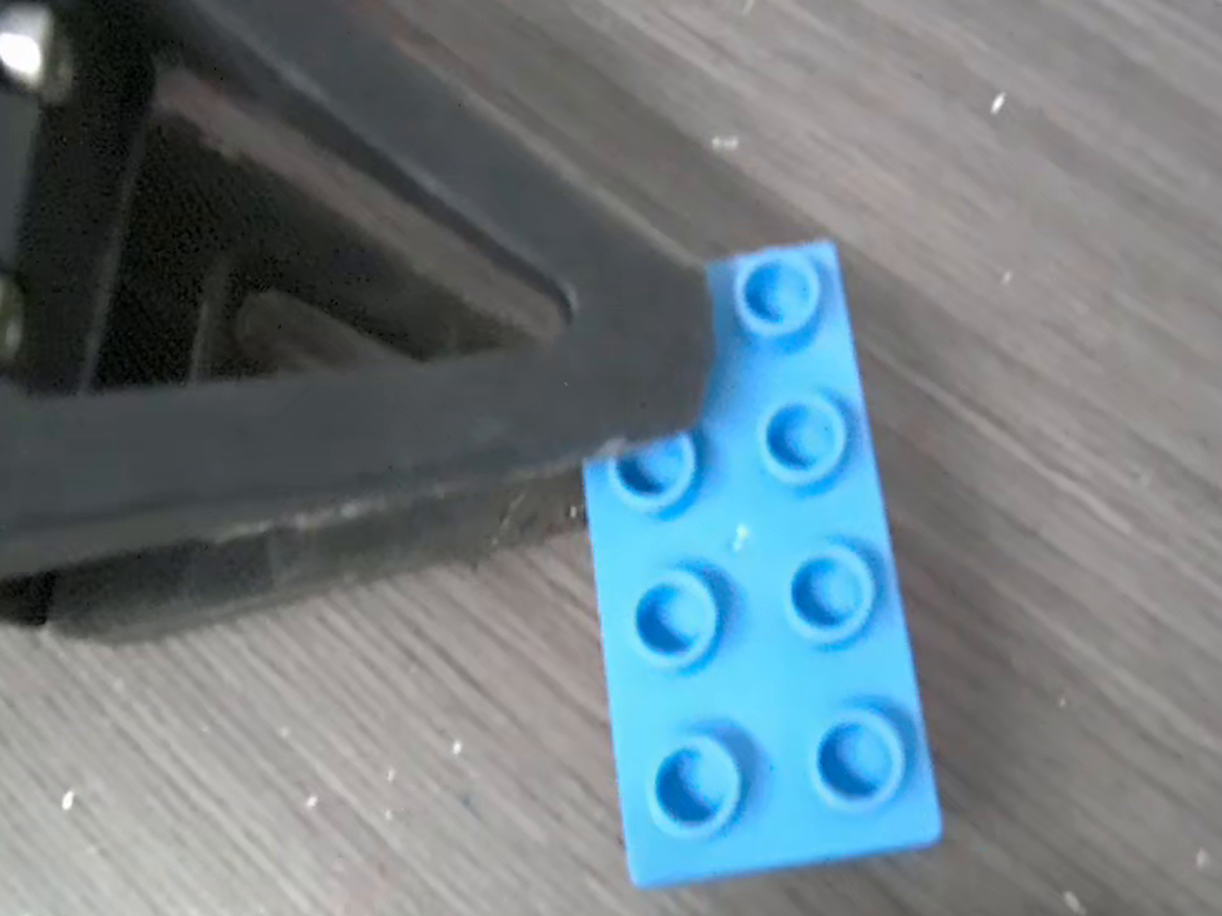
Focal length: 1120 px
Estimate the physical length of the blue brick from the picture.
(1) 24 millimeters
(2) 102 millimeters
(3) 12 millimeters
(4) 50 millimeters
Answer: (4)
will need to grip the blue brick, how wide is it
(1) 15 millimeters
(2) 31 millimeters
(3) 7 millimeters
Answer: (2)
